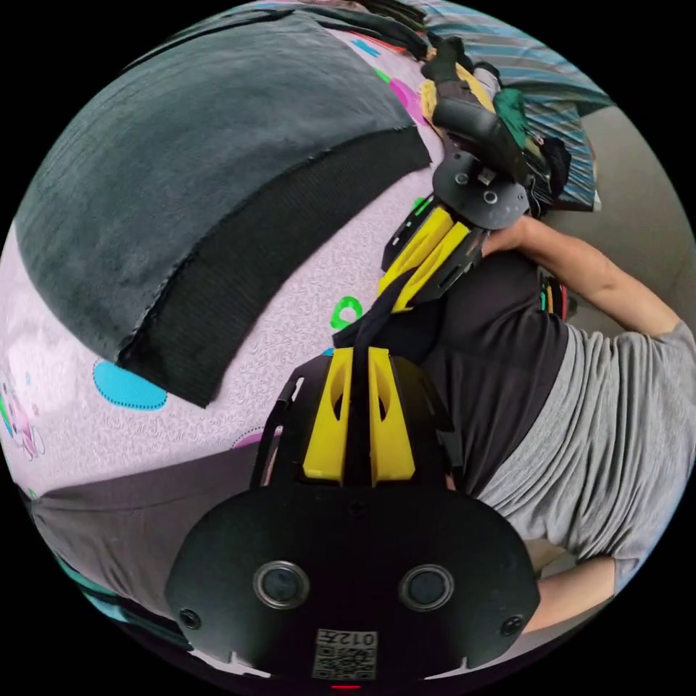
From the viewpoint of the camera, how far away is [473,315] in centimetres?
21.3

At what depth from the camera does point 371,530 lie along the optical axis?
4.1cm

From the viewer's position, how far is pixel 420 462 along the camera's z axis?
6.4cm

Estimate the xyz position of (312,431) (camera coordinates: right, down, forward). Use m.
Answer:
(-0.015, 0.030, 0.075)

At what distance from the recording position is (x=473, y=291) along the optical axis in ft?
0.692

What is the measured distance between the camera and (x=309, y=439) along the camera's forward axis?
7.2 cm

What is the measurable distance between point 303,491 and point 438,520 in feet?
0.129

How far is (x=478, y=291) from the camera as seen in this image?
20.9 centimetres

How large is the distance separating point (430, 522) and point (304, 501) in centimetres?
3.5

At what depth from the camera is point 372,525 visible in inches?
1.66

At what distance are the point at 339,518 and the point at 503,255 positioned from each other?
310 mm

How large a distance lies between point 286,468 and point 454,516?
0.055m

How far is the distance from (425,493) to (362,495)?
0.061 feet

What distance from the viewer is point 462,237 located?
111mm

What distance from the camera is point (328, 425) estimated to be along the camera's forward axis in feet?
0.254

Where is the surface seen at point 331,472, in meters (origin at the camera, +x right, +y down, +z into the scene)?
(-0.006, 0.040, 0.061)

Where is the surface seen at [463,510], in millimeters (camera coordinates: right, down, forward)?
(33, 45, 42)
